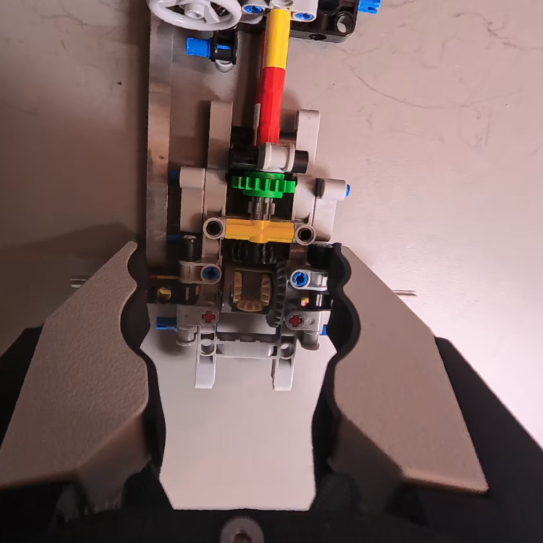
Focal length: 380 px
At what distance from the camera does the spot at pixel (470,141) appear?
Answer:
0.169 m
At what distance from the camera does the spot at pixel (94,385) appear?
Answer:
0.073 m
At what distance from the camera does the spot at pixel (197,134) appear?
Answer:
0.145 m
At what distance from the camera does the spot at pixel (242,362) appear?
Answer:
0.172 m
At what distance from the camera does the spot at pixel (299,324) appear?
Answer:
0.144 m
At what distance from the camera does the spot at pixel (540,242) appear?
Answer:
0.188 m
